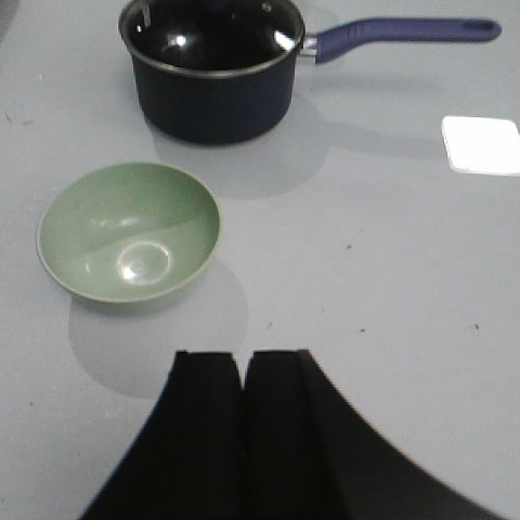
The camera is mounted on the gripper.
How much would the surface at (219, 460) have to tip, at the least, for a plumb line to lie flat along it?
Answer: 48°
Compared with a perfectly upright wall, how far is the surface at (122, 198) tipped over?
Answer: 10°
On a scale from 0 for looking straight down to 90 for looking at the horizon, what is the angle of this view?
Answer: 36°
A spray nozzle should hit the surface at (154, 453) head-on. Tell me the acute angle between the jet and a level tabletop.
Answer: 52°
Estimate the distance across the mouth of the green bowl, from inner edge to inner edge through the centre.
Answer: 13.2 centimetres
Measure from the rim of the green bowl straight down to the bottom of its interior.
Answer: 5.2 centimetres
